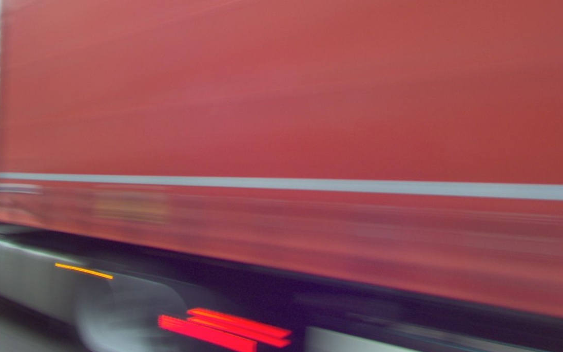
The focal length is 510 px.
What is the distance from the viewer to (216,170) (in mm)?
2691

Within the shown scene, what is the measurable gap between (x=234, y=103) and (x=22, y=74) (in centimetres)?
264

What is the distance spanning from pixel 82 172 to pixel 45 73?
1126 millimetres

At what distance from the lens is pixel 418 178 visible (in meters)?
2.07

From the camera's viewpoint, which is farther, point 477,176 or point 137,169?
point 137,169

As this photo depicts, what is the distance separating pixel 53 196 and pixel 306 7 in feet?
10.5

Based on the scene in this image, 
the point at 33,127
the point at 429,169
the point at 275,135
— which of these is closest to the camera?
the point at 429,169

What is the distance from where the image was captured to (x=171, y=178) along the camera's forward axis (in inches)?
117

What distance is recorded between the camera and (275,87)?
2641 millimetres

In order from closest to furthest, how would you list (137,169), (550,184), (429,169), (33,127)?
(550,184)
(429,169)
(137,169)
(33,127)

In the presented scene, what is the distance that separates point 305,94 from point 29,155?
292 centimetres

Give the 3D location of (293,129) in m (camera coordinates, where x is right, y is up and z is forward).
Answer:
(0.06, 0.22, 2.52)

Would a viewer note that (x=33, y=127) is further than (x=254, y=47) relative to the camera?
Yes

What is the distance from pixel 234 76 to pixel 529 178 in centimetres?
155

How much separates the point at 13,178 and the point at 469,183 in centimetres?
402

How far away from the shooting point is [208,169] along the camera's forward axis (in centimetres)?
277

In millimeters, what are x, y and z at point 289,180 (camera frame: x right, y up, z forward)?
(32, -17, 2446)

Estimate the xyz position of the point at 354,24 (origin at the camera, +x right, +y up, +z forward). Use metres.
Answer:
(0.33, 0.67, 2.35)

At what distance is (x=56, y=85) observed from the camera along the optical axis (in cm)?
482

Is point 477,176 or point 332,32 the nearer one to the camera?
point 477,176

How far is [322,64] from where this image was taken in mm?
2453

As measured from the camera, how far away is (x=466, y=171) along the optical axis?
1961 mm

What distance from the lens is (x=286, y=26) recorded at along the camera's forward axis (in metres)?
2.56
